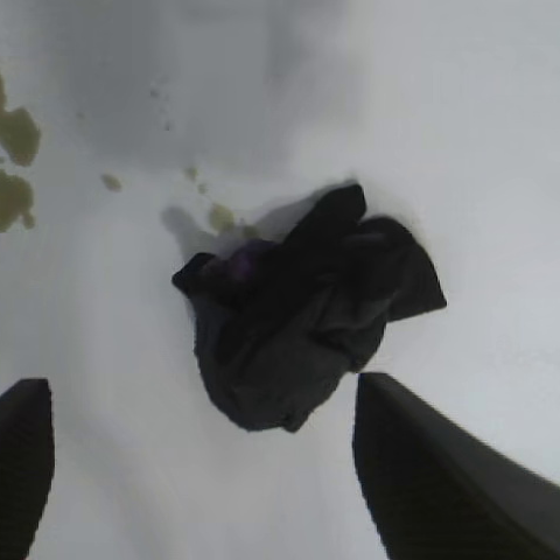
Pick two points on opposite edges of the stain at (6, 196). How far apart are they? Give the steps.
Real size ≈ 2.6 cm
Opposite edges: (6, 174), (8, 230)
Size in pixels = sqrt((8 - 6)^2 + (230 - 174)^2) = 56 px
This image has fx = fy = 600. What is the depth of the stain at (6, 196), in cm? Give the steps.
Depth = focal length * real size / size in pixels = 600 * 2.6 / 56 = 27.9 cm
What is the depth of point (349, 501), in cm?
27.7
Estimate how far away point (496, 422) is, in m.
0.247
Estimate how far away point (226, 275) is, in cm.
22.8
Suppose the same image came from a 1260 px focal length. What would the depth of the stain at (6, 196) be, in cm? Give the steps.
Depth = focal length * real size / size in pixels = 1260 * 2.6 / 56 = 58.5 cm
